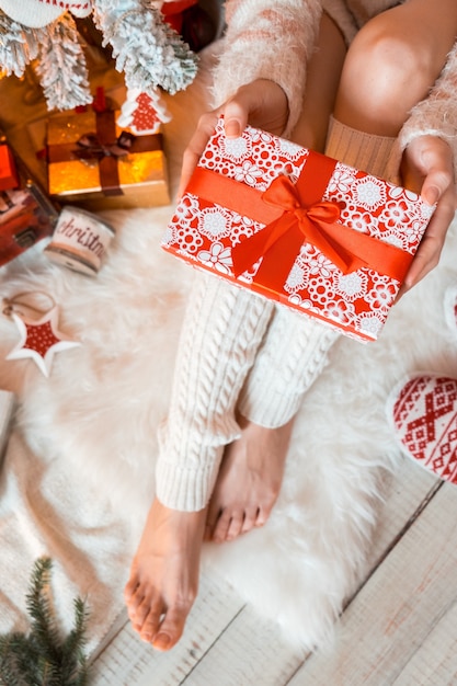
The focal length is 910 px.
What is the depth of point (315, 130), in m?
1.146
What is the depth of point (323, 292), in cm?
97.4
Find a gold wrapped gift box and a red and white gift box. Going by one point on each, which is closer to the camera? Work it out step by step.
Gold wrapped gift box: pixel (104, 163), depth ~ 134.4 cm
Red and white gift box: pixel (298, 229), depth ~ 97.9 cm
Comparison: 97.9 < 134.4
Closer to the camera: red and white gift box
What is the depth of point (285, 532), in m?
1.291
